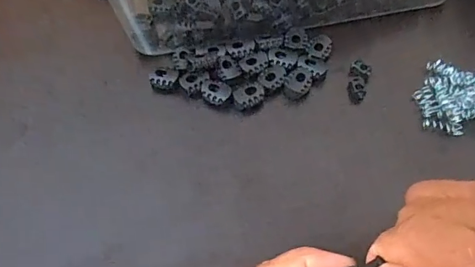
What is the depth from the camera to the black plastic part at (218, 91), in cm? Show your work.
Opposite edges: (200, 92), (231, 92)
Physical span across the view ≈ 2.1 cm
Apparent span = 231 − 200 = 31 px
Focal length ≈ 430 px
Distance from the camera = focal length × physical span / apparent span = 430 × 2.1 / 31 = 29.1 cm
